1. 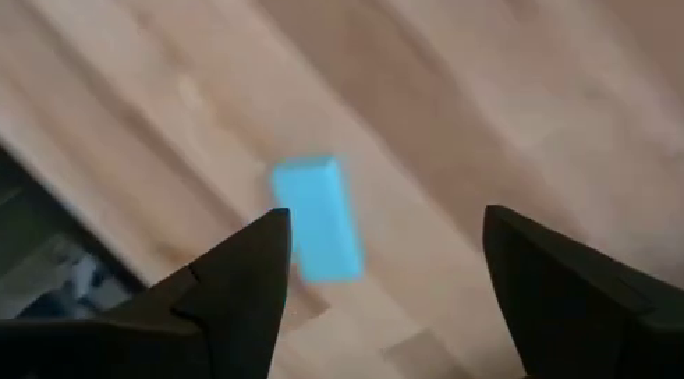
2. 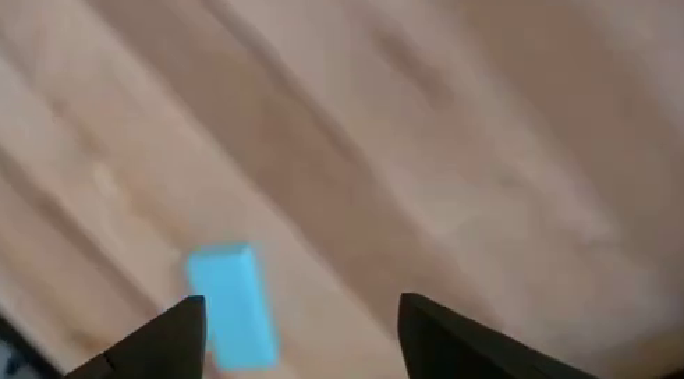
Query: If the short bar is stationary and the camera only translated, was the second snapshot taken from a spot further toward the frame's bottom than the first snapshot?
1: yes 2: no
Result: 2
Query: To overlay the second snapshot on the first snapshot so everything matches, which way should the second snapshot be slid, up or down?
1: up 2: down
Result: 1
